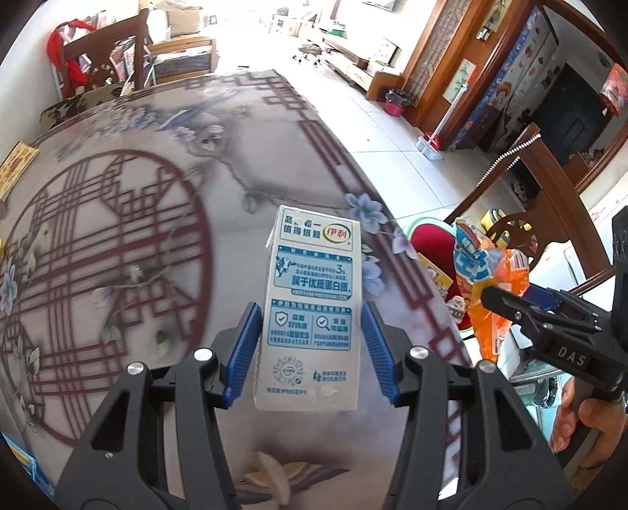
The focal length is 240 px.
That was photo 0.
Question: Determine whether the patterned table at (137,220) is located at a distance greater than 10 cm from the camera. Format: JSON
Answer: {"answer": true}

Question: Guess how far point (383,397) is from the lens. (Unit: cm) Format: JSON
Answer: {"answer_cm": 20.0}

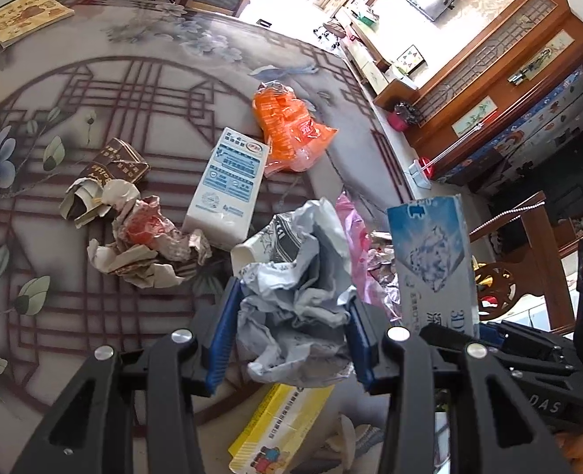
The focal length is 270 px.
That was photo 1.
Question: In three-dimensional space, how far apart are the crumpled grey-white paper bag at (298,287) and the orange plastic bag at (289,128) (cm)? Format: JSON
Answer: {"answer_cm": 24.6}

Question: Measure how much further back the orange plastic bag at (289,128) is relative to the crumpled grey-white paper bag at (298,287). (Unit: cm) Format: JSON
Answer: {"answer_cm": 20.1}

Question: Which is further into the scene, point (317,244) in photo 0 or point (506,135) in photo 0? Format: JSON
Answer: {"answer": "point (506,135) in photo 0"}

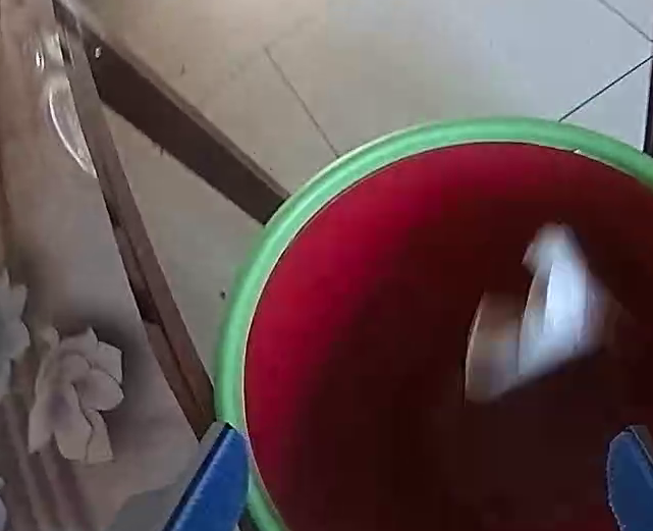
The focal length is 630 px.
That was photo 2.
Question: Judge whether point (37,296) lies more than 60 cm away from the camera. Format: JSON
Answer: {"answer": false}

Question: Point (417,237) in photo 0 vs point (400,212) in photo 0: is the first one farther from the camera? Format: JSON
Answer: {"answer": false}

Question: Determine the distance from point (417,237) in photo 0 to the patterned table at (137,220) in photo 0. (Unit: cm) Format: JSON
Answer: {"answer_cm": 50.5}

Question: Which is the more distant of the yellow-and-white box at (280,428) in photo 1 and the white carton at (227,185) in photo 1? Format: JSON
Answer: {"answer": "white carton"}

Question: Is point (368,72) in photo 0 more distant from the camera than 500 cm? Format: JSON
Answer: {"answer": false}

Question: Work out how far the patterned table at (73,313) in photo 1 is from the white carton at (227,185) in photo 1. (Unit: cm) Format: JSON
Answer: {"answer_cm": 16.9}

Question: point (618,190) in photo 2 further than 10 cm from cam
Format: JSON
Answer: {"answer": true}

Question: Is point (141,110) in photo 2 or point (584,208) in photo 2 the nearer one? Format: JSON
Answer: {"answer": "point (584,208) in photo 2"}

